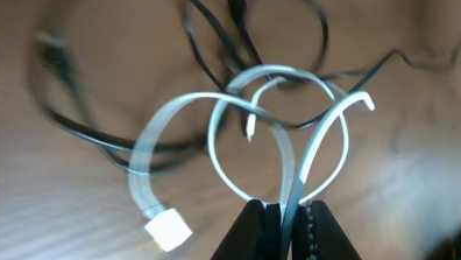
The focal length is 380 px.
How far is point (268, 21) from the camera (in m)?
0.338
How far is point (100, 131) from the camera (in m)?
0.240
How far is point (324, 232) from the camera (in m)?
0.075
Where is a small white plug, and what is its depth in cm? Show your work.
Location: (165, 227)
Edge pixels: (157, 215), (181, 243)
Span in the image = sqrt((181 - 157)^2 + (243 - 215)^2) = 37 px
Actual span ≈ 2.7 cm
Depth = focal length * actual span / span in the image = 380 * 2.7 / 37 = 27.7 cm
